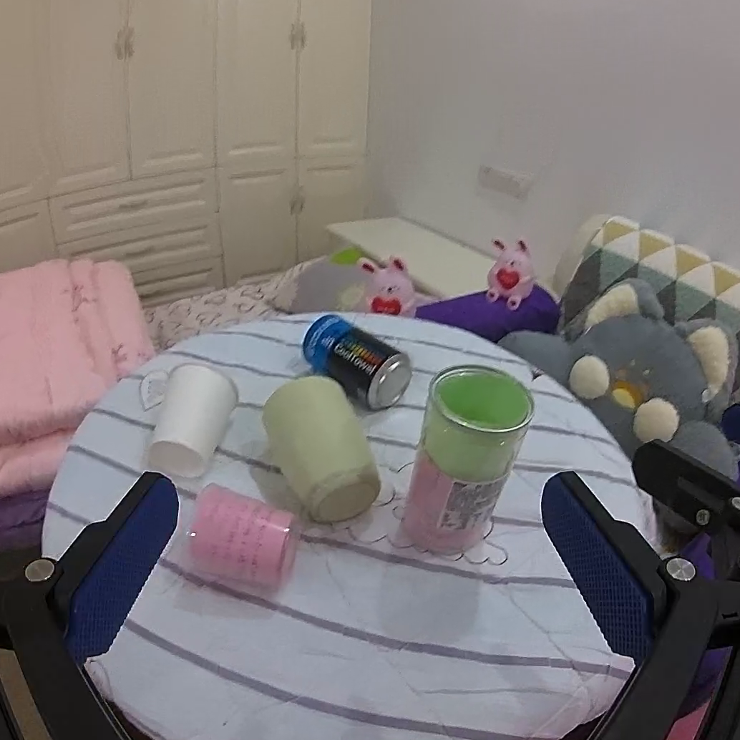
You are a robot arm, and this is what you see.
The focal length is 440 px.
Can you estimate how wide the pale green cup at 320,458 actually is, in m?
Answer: 0.074 m
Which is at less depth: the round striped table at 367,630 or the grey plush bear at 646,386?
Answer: the round striped table
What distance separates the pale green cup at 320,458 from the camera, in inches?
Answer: 12.3 in
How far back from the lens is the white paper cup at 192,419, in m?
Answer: 0.352 m
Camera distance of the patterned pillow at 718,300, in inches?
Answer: 28.6 in
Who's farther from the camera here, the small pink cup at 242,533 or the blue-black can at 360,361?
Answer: the blue-black can
